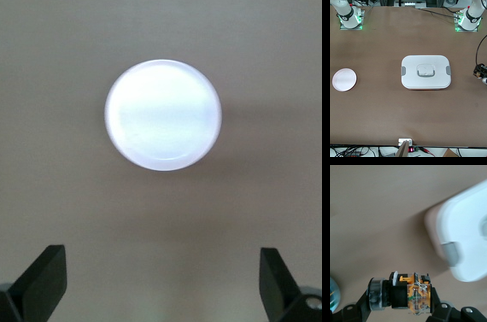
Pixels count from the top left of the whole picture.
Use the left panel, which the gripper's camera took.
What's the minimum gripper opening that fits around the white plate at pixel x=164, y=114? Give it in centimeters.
19.3
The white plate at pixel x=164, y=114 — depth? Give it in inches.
21.9
